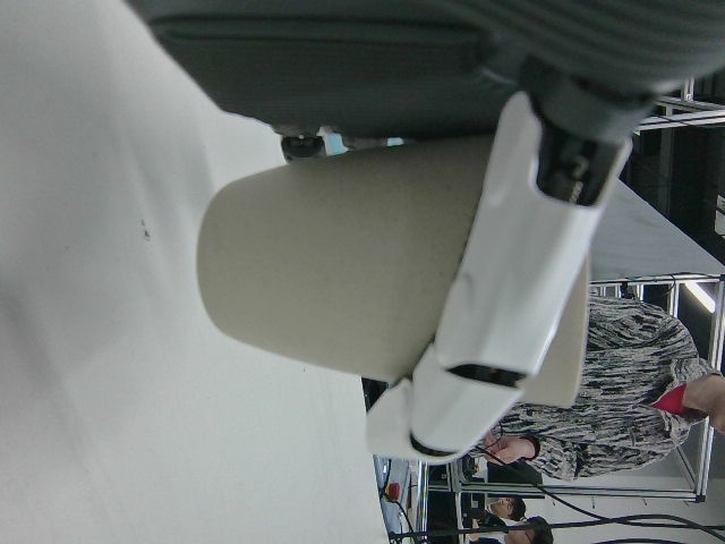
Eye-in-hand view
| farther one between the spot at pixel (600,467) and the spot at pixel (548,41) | The spot at pixel (600,467). |
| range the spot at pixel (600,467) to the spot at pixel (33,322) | 155 centimeters. |
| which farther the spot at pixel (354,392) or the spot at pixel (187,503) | The spot at pixel (354,392). |
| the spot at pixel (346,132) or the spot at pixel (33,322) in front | The spot at pixel (346,132). |
